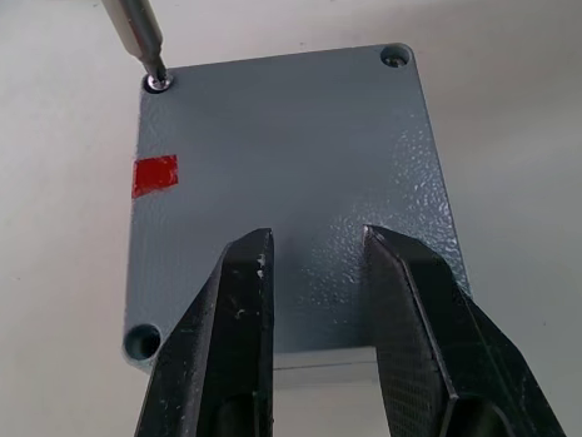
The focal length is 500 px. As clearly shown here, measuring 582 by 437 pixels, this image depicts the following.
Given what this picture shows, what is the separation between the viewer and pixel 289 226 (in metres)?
0.11

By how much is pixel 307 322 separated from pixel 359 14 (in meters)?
0.16

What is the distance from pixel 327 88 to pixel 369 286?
5.5cm

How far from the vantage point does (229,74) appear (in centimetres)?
12.8

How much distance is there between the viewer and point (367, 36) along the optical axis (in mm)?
211

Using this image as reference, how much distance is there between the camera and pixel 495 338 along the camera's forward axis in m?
0.07

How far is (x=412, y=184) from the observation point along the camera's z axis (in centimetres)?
11.3

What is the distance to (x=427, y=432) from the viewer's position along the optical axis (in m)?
0.06

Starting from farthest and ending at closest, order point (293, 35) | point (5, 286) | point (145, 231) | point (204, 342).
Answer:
point (293, 35) > point (5, 286) > point (145, 231) > point (204, 342)

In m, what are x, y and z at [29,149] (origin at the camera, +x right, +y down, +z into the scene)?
(-0.106, -0.028, 0.195)

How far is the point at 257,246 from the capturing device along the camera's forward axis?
0.276ft

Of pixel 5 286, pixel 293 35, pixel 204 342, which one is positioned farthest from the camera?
pixel 293 35

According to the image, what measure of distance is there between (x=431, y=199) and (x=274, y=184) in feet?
0.12

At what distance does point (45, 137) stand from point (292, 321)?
0.494 ft

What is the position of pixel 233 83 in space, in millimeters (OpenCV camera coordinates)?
(-15, -35, 127)

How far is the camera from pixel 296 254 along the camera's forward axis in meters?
0.11

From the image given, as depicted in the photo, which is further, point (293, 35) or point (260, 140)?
point (293, 35)

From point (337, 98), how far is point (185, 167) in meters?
0.04

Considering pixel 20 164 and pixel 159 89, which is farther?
pixel 20 164

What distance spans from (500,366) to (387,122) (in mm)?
71

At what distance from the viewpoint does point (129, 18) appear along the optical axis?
0.11 m

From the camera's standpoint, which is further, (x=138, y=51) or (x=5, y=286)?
(x=5, y=286)

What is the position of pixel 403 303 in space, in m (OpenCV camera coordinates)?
(0.016, 0.012, 0.073)
